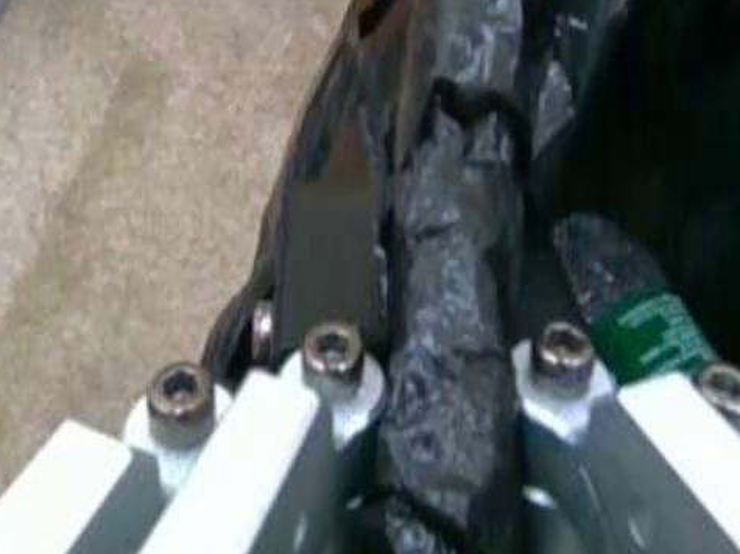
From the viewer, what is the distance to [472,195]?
0.352 feet

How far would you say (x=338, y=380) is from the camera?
9.5cm

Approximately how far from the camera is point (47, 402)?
1.551ft

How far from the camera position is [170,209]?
1.839ft

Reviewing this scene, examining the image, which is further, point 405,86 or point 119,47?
point 119,47

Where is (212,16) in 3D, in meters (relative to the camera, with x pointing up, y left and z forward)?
(0.179, 0.144, 0.679)

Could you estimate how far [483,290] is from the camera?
101 millimetres

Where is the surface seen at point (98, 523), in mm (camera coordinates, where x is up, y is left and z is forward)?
(-19, 27, 77)

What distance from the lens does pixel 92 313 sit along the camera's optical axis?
509 millimetres

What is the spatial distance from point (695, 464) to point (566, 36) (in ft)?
0.22

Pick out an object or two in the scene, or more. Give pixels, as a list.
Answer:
- green label (658,333)

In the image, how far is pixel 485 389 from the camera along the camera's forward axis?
94mm

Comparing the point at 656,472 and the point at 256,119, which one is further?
the point at 256,119

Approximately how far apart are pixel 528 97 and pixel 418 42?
18 mm

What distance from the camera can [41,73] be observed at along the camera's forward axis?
0.62m

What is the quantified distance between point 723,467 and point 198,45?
632mm

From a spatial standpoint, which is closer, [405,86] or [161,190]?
[405,86]

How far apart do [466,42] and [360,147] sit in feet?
0.07
